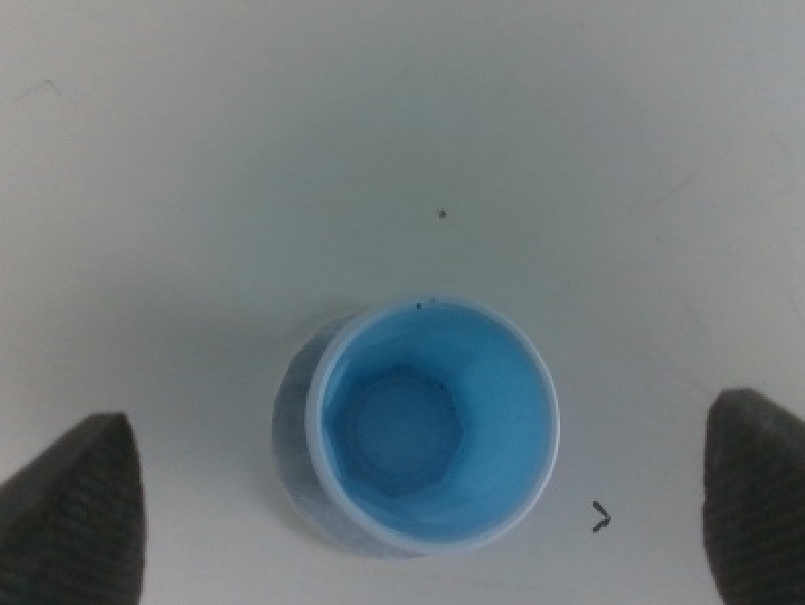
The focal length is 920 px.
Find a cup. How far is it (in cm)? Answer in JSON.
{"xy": [415, 411], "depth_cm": 32.7}
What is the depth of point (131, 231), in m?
0.341
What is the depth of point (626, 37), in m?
0.398
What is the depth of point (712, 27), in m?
0.405
